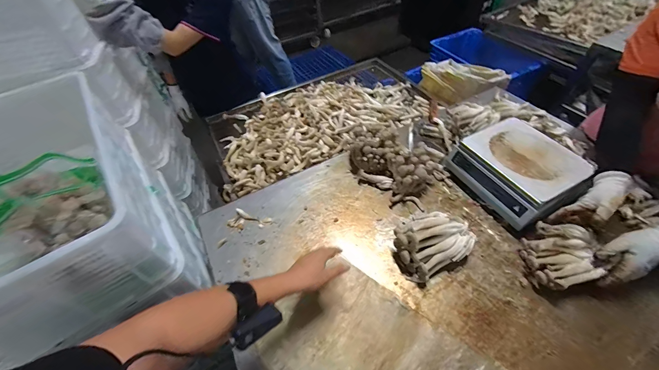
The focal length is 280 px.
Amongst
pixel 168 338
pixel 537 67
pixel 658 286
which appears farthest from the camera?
pixel 537 67

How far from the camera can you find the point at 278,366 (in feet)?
1.766

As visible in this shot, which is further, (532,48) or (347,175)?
(532,48)

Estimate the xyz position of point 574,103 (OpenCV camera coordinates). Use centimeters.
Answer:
(130.3, -43.3, 148.0)

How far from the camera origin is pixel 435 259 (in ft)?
2.016

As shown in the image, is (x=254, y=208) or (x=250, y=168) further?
(x=250, y=168)

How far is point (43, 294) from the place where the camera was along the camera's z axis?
396 millimetres

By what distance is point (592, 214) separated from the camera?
0.584 meters

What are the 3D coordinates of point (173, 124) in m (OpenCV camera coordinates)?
(-0.723, -0.279, 1.291)

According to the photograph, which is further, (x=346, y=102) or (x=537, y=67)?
(x=537, y=67)

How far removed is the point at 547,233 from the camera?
639mm

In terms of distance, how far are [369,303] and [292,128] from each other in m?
0.689

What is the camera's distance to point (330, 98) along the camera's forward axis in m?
1.194

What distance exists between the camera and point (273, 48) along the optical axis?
2094 millimetres

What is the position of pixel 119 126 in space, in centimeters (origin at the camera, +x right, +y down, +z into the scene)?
(-62.3, -17.5, 82.6)

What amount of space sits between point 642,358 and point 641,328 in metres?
0.055

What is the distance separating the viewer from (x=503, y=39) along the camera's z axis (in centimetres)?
177.6

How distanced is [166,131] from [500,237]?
122.8 centimetres

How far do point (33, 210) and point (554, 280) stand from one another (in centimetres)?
95.9

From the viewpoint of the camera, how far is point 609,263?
0.566m

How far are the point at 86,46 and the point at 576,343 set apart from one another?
1334 millimetres

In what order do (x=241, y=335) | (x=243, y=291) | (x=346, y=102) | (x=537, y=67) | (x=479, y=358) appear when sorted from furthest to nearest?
(x=537, y=67) → (x=346, y=102) → (x=479, y=358) → (x=243, y=291) → (x=241, y=335)

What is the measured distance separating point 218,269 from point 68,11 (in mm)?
803
